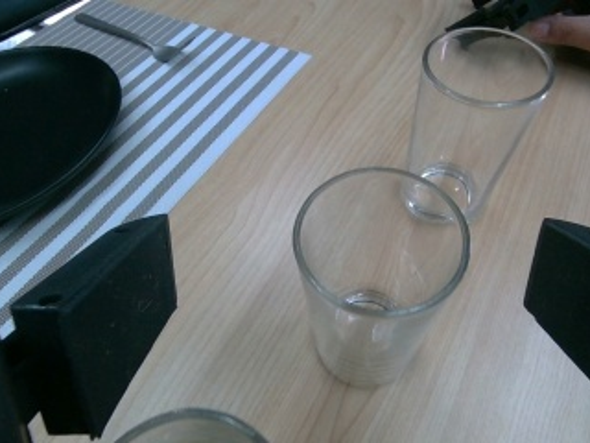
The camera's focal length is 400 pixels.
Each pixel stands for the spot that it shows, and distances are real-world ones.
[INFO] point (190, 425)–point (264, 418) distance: 11 centimetres
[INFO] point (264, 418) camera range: 21 centimetres
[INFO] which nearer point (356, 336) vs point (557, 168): point (356, 336)
